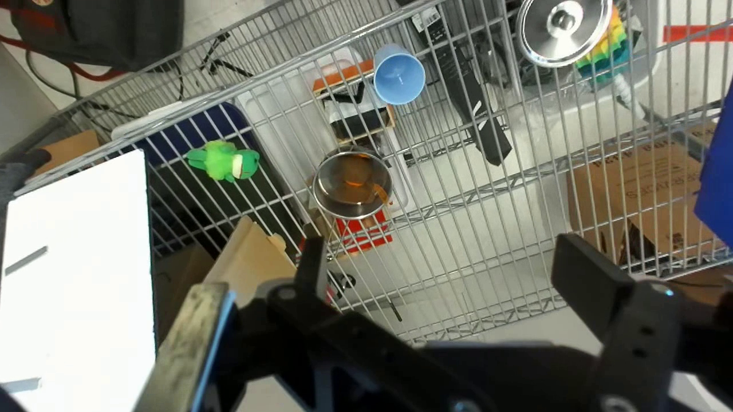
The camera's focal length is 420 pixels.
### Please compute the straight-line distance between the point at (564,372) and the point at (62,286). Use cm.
53.5 centimeters.

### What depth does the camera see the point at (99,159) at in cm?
52.0 centimeters.

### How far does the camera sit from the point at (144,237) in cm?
45.3 centimeters.

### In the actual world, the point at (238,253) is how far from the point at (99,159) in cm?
20.6 centimeters.

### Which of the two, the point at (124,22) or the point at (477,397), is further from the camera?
The point at (124,22).

